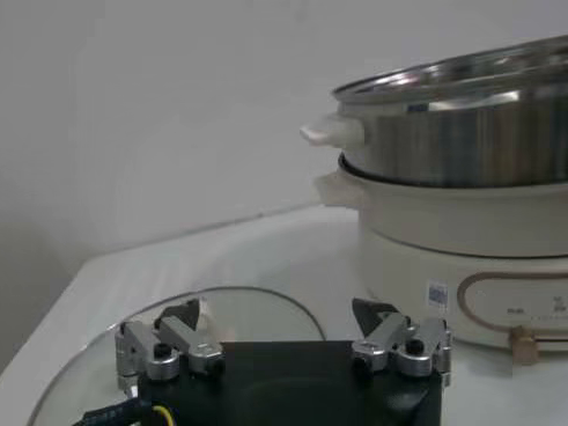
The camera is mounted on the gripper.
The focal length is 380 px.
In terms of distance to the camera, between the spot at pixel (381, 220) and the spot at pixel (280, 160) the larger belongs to the spot at pixel (280, 160).
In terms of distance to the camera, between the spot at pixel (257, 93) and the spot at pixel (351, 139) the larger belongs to the spot at pixel (257, 93).
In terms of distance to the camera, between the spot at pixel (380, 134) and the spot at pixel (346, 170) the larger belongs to the spot at pixel (346, 170).
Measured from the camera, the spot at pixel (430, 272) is 12.7 in away.
